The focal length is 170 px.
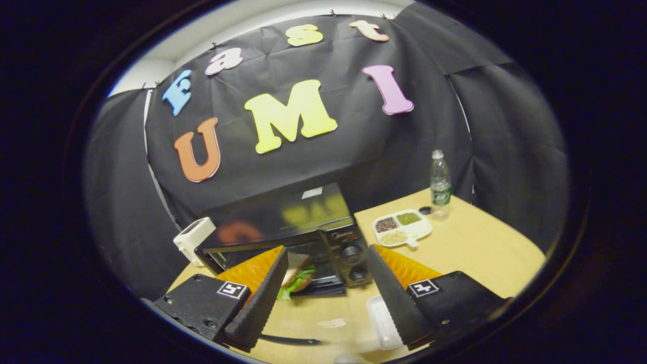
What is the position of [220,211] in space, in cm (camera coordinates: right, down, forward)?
(-47.6, 15.5, 63.3)

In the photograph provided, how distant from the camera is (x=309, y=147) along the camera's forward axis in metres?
0.59

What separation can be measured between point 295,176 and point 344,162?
0.20 metres

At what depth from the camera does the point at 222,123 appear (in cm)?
55.1

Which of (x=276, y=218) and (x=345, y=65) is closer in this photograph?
(x=276, y=218)

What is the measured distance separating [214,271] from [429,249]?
51.6 cm

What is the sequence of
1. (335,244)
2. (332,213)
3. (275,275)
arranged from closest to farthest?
(275,275) → (335,244) → (332,213)

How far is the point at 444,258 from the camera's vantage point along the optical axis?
10.18 inches

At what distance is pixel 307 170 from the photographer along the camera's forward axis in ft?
2.00

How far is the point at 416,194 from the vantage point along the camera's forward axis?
1.907 ft

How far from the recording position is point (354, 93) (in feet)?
1.80

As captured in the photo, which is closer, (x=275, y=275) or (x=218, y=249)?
(x=275, y=275)

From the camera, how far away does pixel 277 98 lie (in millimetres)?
554

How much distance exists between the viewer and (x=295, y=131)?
23.01 inches

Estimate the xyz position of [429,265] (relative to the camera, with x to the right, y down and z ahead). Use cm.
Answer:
(24.1, 21.5, 26.3)

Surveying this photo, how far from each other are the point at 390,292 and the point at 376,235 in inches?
14.79

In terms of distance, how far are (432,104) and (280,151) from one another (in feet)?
2.38

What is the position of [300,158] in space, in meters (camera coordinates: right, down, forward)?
(-0.088, -0.100, 0.602)

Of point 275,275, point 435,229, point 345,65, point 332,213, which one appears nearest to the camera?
point 275,275

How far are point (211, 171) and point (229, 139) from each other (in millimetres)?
181

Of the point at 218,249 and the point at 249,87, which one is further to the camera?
the point at 249,87

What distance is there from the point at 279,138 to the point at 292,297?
1.945 ft

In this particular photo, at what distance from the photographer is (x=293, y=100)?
21.96 inches
